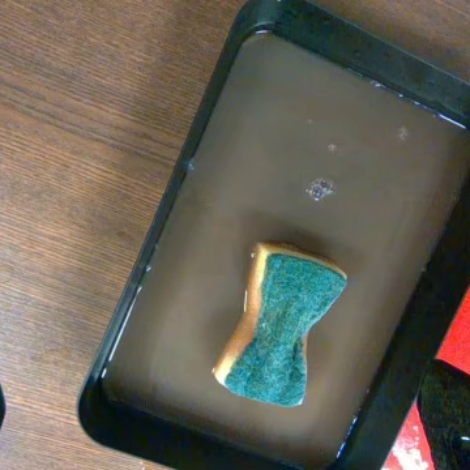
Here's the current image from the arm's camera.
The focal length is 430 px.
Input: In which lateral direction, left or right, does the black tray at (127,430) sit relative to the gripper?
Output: Left.
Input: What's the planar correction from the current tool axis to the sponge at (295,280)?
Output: Right 49 mm, down 61 mm.
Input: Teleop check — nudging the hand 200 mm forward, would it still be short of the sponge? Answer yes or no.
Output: No.
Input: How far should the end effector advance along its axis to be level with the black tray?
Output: 111 mm.
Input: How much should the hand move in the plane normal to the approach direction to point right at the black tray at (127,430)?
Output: Left 53 mm, down 151 mm.
